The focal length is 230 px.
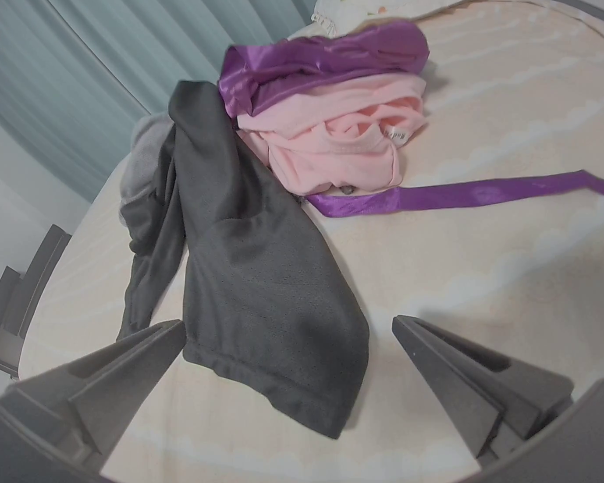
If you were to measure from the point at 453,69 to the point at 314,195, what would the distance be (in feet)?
0.73

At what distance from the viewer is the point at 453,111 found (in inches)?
6.37

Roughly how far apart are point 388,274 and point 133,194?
38.5cm

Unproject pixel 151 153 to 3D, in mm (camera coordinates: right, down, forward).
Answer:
(-251, -142, 311)

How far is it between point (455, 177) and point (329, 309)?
12.2 centimetres

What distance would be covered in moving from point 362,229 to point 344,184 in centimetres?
3.6

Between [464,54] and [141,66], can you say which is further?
[141,66]

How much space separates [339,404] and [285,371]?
1.33 inches

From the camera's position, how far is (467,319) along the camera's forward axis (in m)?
0.10

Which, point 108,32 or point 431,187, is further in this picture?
point 108,32

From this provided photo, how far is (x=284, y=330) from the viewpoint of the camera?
0.13 m

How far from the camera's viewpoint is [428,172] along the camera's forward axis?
0.15 meters

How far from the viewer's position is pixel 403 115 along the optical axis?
0.15m

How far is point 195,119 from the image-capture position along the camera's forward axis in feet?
0.73

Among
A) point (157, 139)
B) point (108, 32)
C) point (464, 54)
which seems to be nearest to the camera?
point (464, 54)

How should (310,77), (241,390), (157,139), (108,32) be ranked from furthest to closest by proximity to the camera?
(108,32) > (157,139) > (310,77) > (241,390)

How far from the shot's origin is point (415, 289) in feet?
0.40

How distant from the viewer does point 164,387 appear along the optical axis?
165 millimetres

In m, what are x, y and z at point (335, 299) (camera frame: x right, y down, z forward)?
(0.020, 0.034, 0.134)

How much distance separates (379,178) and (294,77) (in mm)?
120

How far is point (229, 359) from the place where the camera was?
14.3cm

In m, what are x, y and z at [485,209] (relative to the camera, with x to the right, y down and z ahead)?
(0.115, -0.016, 0.120)
